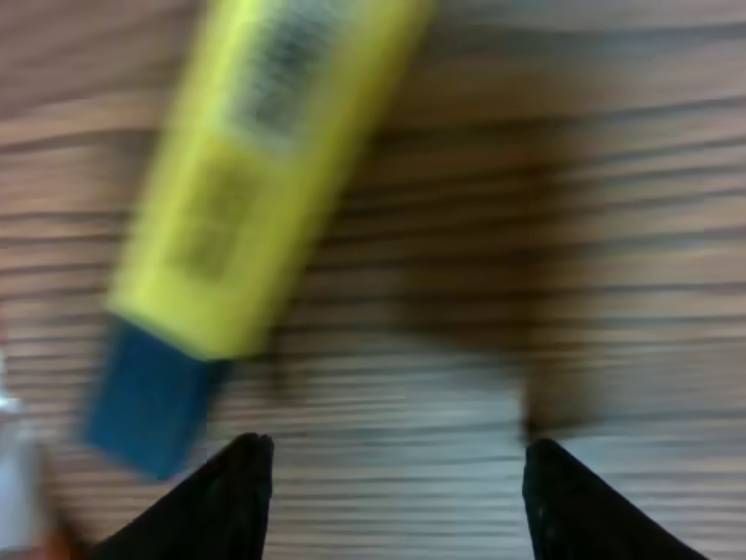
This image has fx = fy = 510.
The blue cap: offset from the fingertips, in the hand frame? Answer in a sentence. To bring the fingertips to the blue cap, the gripper must move 4.6 centimeters to the left, 1.1 centimeters up and 0.4 centimeters forward.
